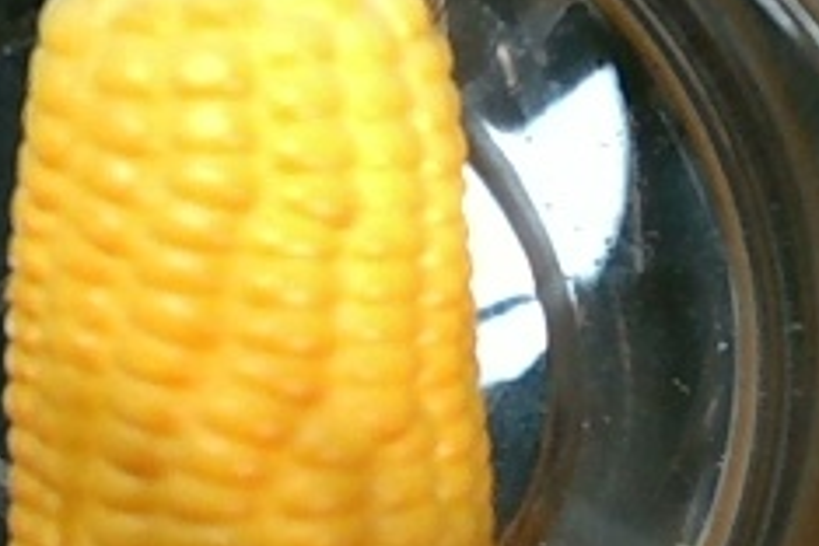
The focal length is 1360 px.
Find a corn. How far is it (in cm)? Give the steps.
Position in the image: (246, 393)
Edges: (8, 332), (470, 332)
Apparent span = 470 - 8 = 462 px
Physical span: about 4.5 cm
Distance from the camera = focal length * physical span / apparent span = 1360 * 4.5 / 462 = 13.2 cm
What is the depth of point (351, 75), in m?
0.122
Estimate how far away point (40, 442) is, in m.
0.134
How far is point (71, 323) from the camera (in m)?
0.129
